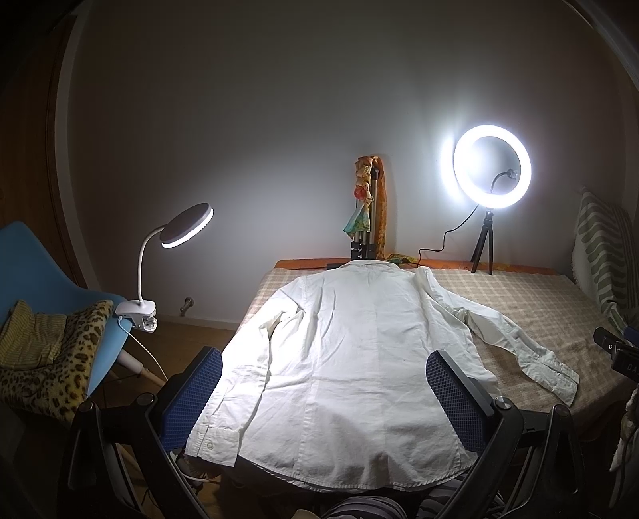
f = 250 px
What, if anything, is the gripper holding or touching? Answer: It does not appear to be holding anything
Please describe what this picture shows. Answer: A white long-sleeved shirt lies spread out on a checkered surface in front of two black gripper devices with blue pads, with a lit ring light behind it and a blue chair holding a white clip-on lamp to the left.
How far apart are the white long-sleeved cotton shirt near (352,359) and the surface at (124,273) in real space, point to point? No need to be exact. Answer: I'd say 123 centimetres.
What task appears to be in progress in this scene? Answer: Folding or arranging a garment
